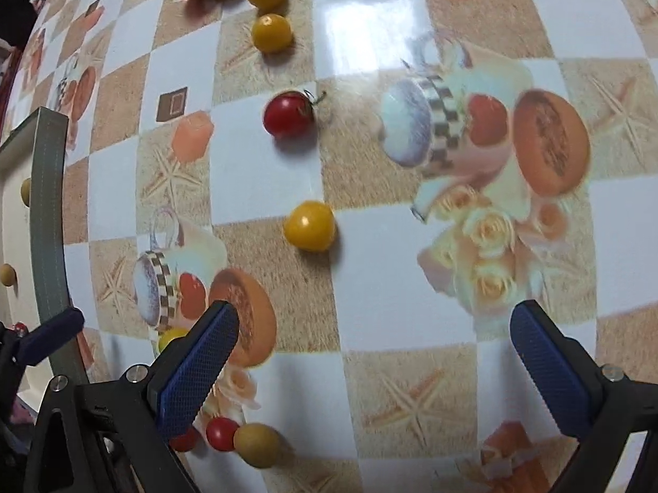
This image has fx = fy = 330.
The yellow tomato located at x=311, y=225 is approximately two centimetres in width.
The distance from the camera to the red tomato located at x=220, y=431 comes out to thirteen centimetres.
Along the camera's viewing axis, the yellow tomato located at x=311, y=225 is thirteen centimetres out.
